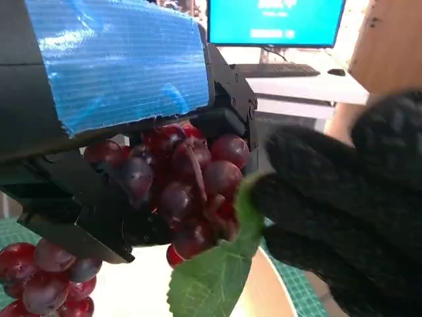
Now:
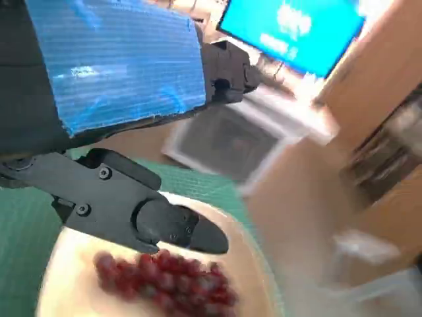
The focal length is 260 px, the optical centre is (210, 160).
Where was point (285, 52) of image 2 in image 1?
[282, 36]
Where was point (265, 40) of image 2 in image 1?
[256, 35]
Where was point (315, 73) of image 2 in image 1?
[322, 46]
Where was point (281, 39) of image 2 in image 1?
[272, 28]
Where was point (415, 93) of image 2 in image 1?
out of view
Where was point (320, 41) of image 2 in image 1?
[312, 12]
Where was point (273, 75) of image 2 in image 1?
[282, 63]
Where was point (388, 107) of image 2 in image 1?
out of view
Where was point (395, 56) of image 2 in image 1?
out of view
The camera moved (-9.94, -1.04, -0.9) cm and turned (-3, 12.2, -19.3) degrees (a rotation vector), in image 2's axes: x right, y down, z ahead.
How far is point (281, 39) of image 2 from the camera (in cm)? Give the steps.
In image 1: (272, 28)
Lens distortion: small
With the camera's turn undone = (272, 28) rotated by (3, -12.2, 19.3) degrees = (259, 36)
Parallax in x = 259 - 281 = -22 px
Pixels from centre = 259 - 210 = 49 px
Depth = (focal length * move right - pixels from centre * move ahead) / parallax = (260 * (-9.94) - 49 * (-0.9)) / (-22) = (-2584.4 - (-44.1)) / (-22) = -2540.3 / (-22) = 115.5 cm
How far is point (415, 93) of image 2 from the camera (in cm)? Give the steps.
In image 1: out of view, so can't triangulate
Depth by eye: about 253.6 cm
